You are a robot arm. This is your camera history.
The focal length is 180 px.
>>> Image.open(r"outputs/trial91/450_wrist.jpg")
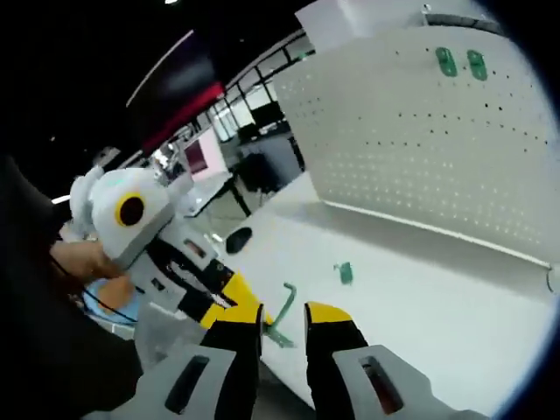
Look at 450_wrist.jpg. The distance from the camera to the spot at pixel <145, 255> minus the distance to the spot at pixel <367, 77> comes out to -88 mm.
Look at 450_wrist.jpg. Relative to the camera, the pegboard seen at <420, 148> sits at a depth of 228 mm.
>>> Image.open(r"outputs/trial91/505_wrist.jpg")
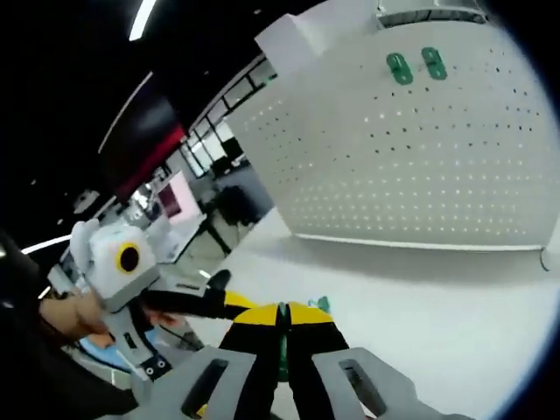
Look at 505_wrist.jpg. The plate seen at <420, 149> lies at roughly 196 mm from the camera.
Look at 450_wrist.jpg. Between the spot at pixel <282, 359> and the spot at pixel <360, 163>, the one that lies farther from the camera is the spot at pixel <360, 163>.
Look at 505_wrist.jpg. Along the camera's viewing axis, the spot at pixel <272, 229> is 640 mm out.
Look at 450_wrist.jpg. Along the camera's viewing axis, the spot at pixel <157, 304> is 108 mm out.
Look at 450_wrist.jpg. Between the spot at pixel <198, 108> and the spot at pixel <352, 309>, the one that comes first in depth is the spot at pixel <352, 309>.
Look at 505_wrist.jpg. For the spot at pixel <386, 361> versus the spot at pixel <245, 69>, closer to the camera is the spot at pixel <386, 361>.
